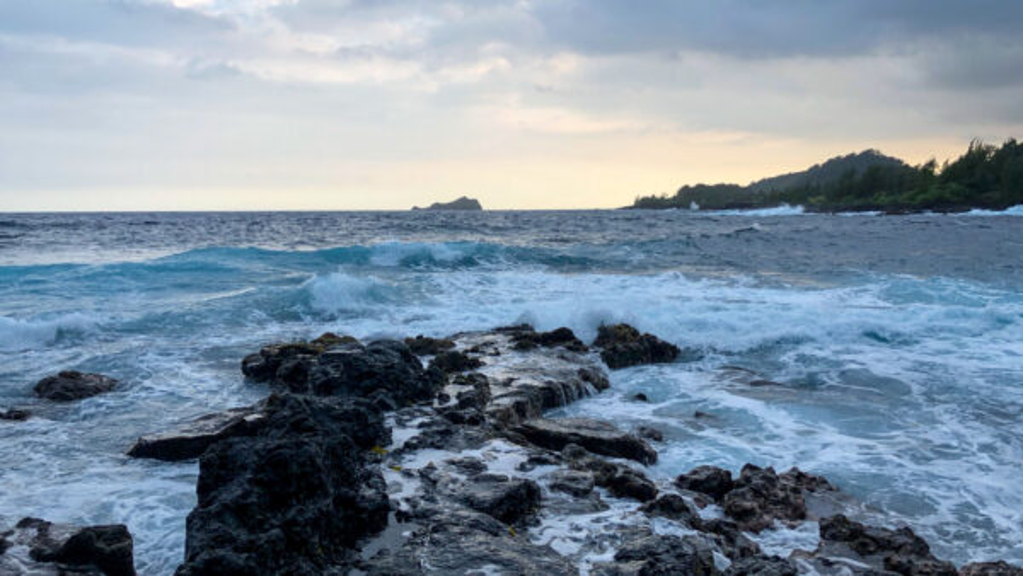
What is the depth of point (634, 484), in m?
4.955
